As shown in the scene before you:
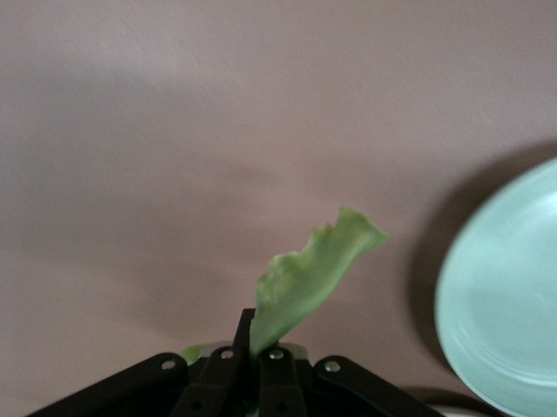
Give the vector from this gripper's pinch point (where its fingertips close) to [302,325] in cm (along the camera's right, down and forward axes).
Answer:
(2.7, 2.6, 9.8)

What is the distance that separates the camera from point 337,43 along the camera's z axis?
207 millimetres

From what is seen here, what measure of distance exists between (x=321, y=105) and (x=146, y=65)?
11.8cm

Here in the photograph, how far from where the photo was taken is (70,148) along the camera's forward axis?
23.9cm

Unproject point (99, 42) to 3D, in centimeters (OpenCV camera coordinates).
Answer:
(-11.9, -11.2, 21.9)

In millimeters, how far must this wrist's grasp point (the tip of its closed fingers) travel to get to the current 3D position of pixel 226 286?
100

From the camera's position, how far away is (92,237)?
0.257 meters

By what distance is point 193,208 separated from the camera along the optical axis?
9.60 inches

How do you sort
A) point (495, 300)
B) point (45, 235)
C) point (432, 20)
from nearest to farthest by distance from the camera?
point (432, 20) → point (495, 300) → point (45, 235)

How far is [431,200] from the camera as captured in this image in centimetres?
22.8

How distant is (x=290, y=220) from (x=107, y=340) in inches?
7.43

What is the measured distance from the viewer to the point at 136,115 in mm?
229

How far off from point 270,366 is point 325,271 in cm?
3.9

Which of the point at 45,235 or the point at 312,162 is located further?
the point at 45,235

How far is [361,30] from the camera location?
0.204 metres

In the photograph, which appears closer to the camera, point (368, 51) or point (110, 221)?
point (368, 51)

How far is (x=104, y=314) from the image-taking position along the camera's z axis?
27.5 cm

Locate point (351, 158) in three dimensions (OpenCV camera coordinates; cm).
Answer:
(4.7, -3.6, 22.5)

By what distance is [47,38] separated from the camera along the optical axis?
22.1 centimetres

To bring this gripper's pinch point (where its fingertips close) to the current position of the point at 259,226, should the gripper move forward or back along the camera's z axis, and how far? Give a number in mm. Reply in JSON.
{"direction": "forward", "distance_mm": 79}

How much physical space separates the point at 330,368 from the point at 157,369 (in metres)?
0.055

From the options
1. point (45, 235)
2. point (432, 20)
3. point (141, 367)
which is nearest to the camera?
point (141, 367)

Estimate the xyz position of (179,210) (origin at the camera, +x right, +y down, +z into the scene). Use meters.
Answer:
(-0.074, -0.001, 0.245)

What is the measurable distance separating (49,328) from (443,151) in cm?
34.0

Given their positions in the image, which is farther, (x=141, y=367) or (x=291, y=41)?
(x=291, y=41)

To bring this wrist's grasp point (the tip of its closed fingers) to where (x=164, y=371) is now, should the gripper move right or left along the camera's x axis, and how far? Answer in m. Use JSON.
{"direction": "left", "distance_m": 0.027}

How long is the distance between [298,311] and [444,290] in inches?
5.37
